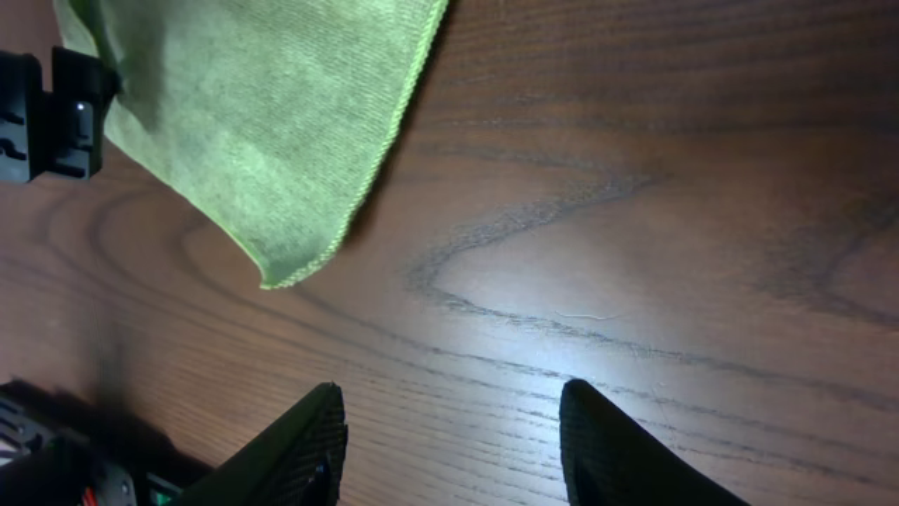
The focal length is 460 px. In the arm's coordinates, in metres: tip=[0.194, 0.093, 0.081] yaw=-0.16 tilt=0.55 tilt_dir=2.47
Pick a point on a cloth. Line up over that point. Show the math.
Cloth: at (260, 104)
Going straight down, the gripper lands at: (562, 304)
Offset right in the image ≈ -0.155 m
Offset up in the image ≈ 0.084 m
Image right, in the arm's axes = (cos(yaw), sin(yaw)) = (cos(-0.16), sin(-0.16)) = (0.987, -0.159)
Image up, in the arm's axes = (-sin(yaw), cos(yaw)) = (0.159, 0.987)
Move = offset right × image right + offset up × image up = -0.155 × (0.987, -0.159) + 0.084 × (0.159, 0.987) = (-0.140, 0.108) m
New position = tip + move = (0.194, 0.093) + (-0.140, 0.108) = (0.054, 0.201) m
Length of the move = √((-0.140)² + 0.108²) = 0.177 m
Already lined up (within 0.02 m)? 0.177 ≥ 0.02, so no
